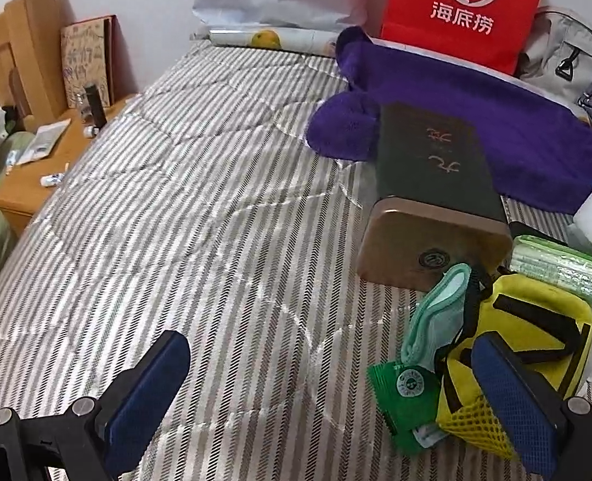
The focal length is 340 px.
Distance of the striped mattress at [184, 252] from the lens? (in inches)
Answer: 8.4 inches
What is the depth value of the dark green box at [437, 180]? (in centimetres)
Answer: 17.0 centimetres
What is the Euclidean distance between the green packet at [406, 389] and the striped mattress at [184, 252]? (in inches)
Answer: 6.2 inches
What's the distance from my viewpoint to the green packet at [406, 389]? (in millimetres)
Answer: 160 millimetres
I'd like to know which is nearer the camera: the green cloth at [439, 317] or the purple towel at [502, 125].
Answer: the green cloth
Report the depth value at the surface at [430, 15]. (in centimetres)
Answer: 38.2 centimetres
